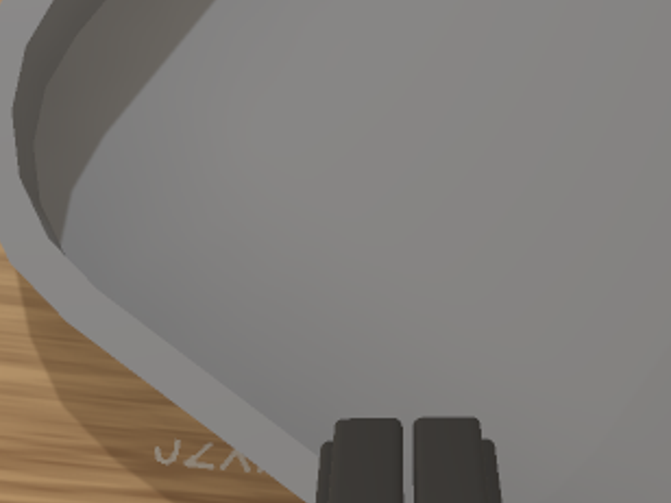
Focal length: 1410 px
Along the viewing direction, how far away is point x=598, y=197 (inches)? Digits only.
11
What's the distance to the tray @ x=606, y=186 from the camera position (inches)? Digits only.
11
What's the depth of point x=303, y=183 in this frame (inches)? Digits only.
11
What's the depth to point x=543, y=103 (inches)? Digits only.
11
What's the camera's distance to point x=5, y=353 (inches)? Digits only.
10
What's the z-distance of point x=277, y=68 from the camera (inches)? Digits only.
11
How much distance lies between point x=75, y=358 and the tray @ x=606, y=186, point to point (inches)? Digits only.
4
